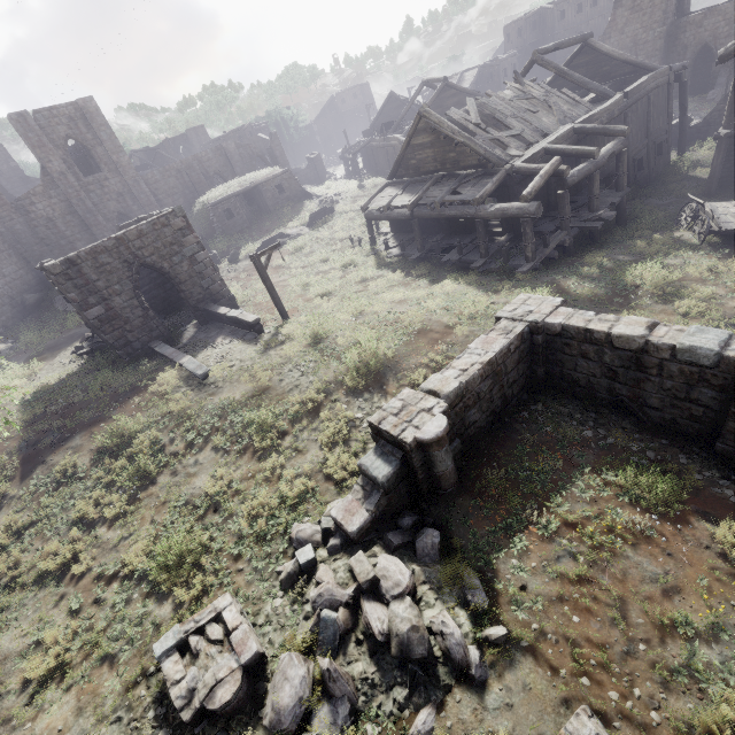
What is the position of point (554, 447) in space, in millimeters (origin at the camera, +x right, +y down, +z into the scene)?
(4412, 1887, 8688)

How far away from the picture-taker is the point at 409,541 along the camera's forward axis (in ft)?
23.7

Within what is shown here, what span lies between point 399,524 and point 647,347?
6350 mm

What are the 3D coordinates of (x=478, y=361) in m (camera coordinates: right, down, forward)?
(2.61, -0.15, 8.66)

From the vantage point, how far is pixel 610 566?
251 inches

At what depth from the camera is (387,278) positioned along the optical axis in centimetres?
1958

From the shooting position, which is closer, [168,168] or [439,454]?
[439,454]

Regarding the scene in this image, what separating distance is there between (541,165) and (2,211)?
36.5 meters

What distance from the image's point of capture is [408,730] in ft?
17.2

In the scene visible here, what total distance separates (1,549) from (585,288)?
1956 centimetres

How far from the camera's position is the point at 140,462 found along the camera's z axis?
1095cm

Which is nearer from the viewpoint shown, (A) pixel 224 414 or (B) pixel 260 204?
(A) pixel 224 414

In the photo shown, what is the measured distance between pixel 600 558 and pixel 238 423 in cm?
982

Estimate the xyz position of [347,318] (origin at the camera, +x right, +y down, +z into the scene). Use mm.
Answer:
(-836, -2030, 15281)

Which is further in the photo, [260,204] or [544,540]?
[260,204]

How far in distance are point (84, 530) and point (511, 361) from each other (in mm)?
11958

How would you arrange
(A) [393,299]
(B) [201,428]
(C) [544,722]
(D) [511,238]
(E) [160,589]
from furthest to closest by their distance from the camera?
(D) [511,238] > (A) [393,299] > (B) [201,428] > (E) [160,589] > (C) [544,722]

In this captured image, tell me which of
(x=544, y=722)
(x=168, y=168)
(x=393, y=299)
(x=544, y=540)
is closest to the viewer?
(x=544, y=722)

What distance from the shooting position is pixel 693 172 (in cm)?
2267

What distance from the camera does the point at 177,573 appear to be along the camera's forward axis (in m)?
7.90

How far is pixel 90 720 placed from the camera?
606 cm

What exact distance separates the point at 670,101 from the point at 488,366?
2535cm

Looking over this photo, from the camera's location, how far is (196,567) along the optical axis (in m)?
7.95
